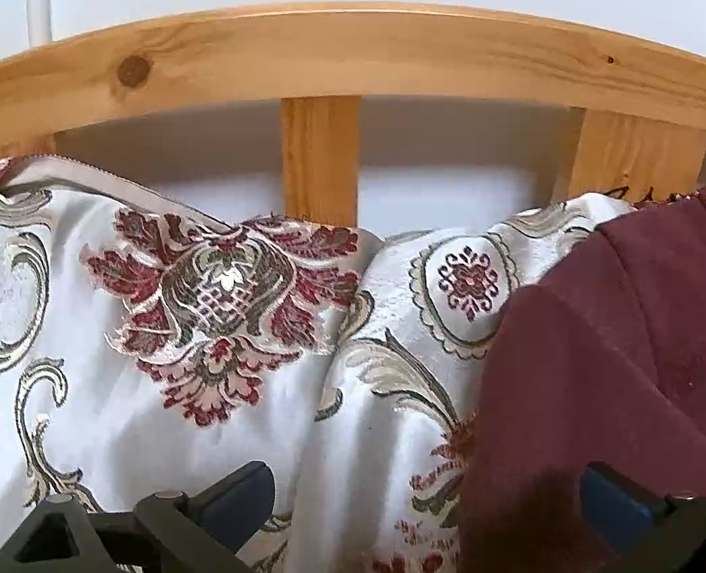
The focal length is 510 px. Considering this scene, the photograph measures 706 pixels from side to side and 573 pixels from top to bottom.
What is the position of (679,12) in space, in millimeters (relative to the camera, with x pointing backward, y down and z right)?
(-298, -232, 246)

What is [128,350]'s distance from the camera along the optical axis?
0.792 ft

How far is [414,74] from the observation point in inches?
10.42

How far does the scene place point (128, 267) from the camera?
10.06 inches

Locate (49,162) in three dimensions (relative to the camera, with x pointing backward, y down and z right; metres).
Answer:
(-0.264, -0.080, -0.188)

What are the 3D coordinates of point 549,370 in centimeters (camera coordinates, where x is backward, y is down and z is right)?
(-17.5, 3.1, 7.2)

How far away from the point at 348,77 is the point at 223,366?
0.544 feet

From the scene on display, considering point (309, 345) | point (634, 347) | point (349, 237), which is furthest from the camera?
point (349, 237)

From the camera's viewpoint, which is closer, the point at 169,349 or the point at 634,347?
the point at 634,347

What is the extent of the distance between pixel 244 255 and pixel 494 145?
171 mm

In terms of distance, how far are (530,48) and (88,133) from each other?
0.267m

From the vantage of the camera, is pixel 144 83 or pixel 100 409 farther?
pixel 144 83

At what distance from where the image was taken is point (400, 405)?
0.206m

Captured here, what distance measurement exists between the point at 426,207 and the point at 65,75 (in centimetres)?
24.6

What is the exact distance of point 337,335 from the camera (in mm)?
245

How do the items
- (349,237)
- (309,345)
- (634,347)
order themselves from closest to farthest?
1. (634,347)
2. (309,345)
3. (349,237)

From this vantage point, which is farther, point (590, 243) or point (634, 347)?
point (590, 243)

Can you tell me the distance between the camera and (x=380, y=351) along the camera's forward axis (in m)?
0.222

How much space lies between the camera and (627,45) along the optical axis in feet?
0.839

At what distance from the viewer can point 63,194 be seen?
25.9 centimetres

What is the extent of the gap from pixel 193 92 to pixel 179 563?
250 millimetres

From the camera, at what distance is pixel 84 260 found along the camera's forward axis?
0.248 metres

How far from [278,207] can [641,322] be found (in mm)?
215
